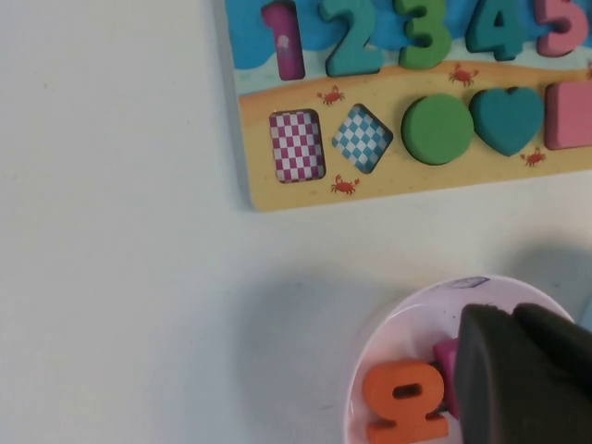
pixel column 58, row 89 camera depth: 0.26 m
pixel column 491, row 278 range from camera: 0.24 m
pixel column 255, row 35 depth value: 0.27 m
